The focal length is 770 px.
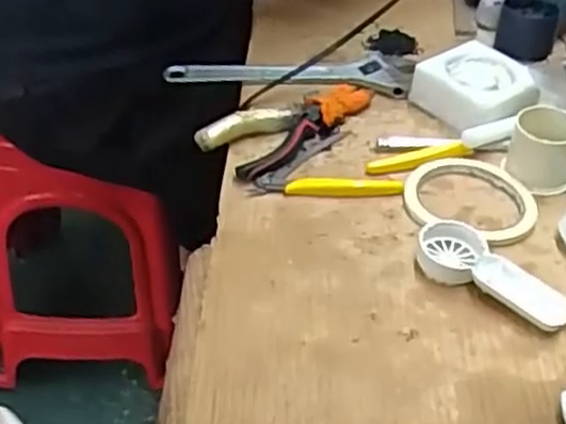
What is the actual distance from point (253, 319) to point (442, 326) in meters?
0.124

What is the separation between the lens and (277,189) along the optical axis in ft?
1.938

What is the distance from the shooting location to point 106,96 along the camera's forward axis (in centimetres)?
86.1

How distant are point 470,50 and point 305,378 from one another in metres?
0.351

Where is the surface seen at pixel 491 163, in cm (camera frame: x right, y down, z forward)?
(17.1, -4.0, 61.9)

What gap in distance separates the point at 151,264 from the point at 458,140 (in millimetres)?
607

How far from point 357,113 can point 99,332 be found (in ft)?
2.193

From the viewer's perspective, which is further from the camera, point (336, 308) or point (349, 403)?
point (336, 308)

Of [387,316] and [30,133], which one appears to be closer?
[387,316]

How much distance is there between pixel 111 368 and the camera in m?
1.277

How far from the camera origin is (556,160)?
1.910ft

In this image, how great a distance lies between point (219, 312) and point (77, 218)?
951 millimetres

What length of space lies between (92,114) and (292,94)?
292 mm

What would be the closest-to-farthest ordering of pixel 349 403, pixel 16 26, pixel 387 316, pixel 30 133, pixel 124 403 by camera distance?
1. pixel 349 403
2. pixel 387 316
3. pixel 16 26
4. pixel 30 133
5. pixel 124 403

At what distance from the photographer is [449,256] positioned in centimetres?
53.8

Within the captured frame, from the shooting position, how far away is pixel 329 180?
594 mm

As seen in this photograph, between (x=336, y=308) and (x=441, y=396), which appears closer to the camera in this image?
(x=441, y=396)

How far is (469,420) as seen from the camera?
0.446 meters

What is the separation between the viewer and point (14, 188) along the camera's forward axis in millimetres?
1030

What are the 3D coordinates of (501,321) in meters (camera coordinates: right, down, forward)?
(0.144, 0.072, 0.501)

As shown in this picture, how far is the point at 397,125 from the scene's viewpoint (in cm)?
65.3

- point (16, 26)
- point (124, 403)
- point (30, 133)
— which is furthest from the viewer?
point (124, 403)

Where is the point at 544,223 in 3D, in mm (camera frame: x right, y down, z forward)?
(194, 8, 559)
